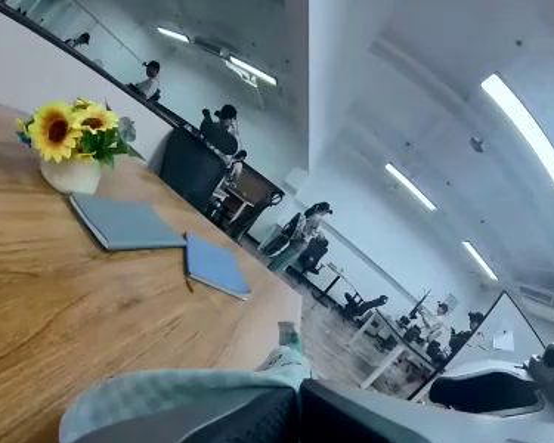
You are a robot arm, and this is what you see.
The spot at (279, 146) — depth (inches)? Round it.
200in
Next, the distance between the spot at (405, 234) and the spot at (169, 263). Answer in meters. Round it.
5.15m
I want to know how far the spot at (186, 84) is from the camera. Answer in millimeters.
4962mm
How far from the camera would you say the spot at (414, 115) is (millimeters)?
2944mm
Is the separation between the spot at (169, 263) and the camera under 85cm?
yes
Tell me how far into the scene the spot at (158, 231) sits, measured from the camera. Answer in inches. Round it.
18in
